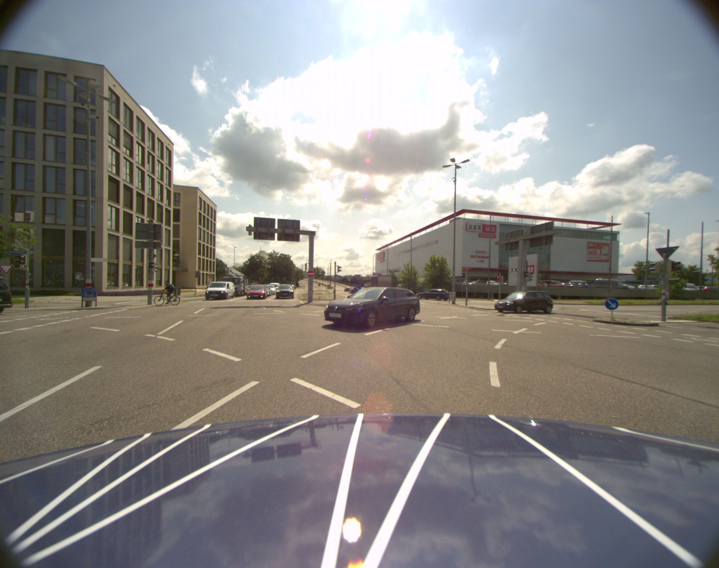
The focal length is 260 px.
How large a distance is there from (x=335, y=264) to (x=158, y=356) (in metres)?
16.0

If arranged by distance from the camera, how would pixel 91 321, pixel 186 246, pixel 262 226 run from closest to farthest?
pixel 91 321 < pixel 262 226 < pixel 186 246

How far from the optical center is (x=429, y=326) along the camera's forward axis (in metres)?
10.5

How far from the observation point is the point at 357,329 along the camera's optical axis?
9.43m

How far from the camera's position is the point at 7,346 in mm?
6649

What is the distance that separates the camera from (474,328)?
33.2 feet

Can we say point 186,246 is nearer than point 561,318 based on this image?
No

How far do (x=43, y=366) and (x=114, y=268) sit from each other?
37.3 m

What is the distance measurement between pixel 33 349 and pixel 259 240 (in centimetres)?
1512

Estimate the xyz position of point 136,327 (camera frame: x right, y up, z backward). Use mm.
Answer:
(-8196, -1615, -9425)

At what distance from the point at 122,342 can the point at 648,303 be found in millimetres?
45201

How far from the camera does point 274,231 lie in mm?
20145

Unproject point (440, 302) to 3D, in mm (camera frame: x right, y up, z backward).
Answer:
(8791, -1996, -27611)

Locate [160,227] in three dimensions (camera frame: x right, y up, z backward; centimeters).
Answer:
(-1494, 422, -1932)

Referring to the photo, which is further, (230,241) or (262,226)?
(230,241)

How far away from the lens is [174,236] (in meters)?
57.0

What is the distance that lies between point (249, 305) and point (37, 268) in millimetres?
29267

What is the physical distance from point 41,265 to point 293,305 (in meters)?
31.9

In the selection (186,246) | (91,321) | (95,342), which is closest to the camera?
(95,342)

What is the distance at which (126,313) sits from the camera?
46.1 feet

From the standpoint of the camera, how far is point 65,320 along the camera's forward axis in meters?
11.3

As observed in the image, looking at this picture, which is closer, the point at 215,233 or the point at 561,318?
the point at 561,318

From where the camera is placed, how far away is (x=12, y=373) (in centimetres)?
475
